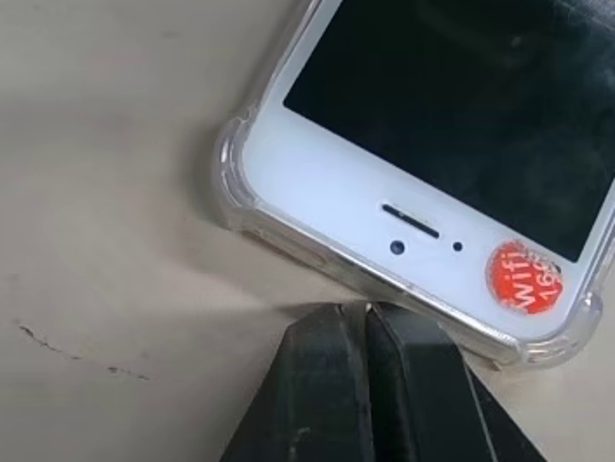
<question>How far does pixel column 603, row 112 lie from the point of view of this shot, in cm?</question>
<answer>11.2 centimeters</answer>
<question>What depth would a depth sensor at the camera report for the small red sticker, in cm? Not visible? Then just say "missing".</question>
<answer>10.2 centimeters</answer>
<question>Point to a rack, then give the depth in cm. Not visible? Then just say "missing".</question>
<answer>missing</answer>
